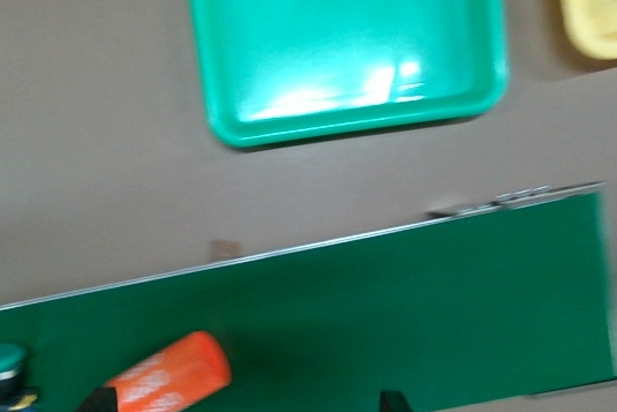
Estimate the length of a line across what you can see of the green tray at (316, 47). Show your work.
Physical size ≈ 25.4 cm
Opposite edges: (198, 55), (504, 32)
Apparent size = √((504 - 198)² + (55 - 32)²) = 307 px
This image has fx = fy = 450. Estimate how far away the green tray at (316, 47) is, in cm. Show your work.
Depth = focal length × physical size / apparent size = 450 × 25.4 / 307 = 37.2 cm
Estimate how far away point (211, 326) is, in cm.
35.0
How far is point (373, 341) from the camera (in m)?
0.347
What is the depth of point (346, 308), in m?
0.345
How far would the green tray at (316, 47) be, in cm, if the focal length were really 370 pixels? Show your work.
Depth = focal length × physical size / apparent size = 370 × 25.4 / 307 = 30.6 cm
